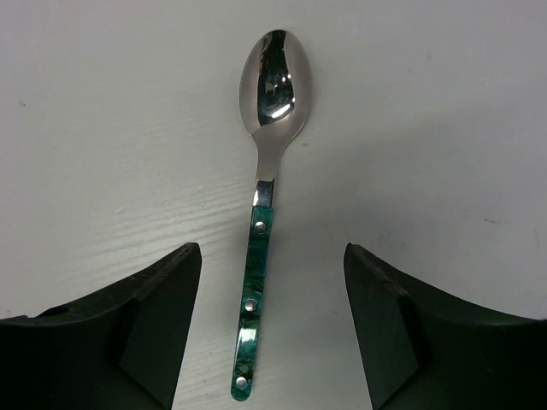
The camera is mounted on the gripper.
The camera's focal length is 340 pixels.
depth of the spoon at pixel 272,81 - 18 cm
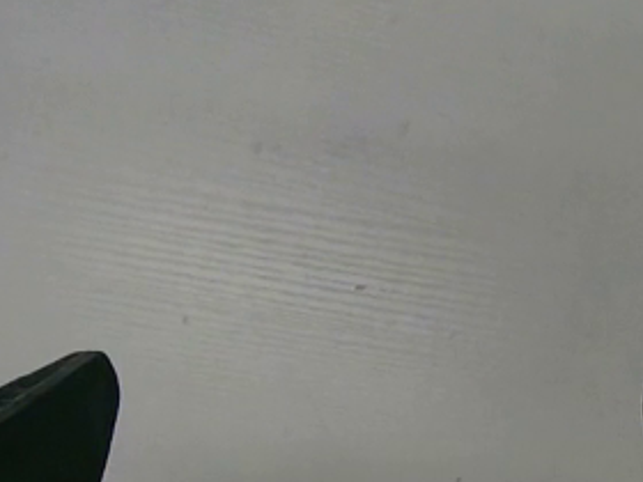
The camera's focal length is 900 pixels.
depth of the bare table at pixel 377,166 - 39 cm
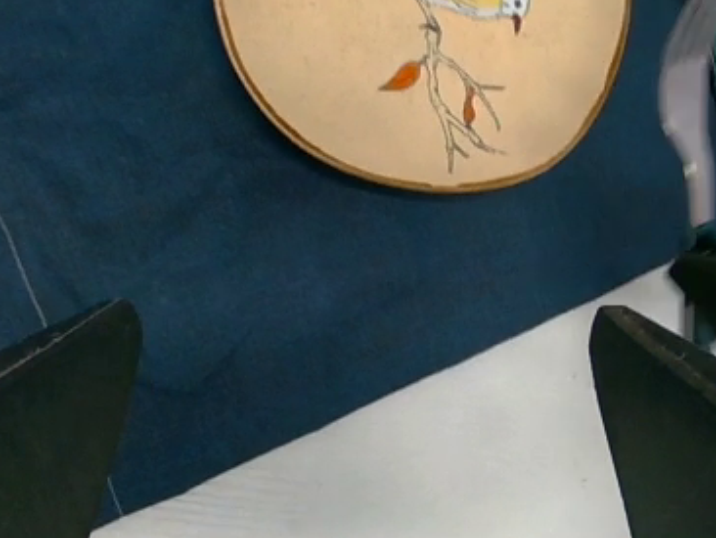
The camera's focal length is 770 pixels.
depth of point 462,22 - 35 cm
